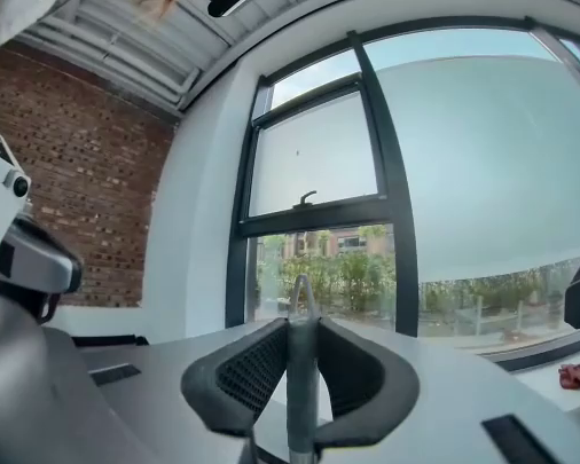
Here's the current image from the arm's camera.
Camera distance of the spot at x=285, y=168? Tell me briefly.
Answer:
Roughly 1.026 m.
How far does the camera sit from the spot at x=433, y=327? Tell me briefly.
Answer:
Maybe 0.496 m.
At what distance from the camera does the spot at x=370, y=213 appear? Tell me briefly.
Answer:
About 0.675 m from the camera.
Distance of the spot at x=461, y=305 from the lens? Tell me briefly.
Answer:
Roughly 0.453 m.
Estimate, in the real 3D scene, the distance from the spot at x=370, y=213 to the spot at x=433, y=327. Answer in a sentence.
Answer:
They're about 0.529 m apart.
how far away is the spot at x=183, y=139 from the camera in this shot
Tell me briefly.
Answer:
About 1.422 m.
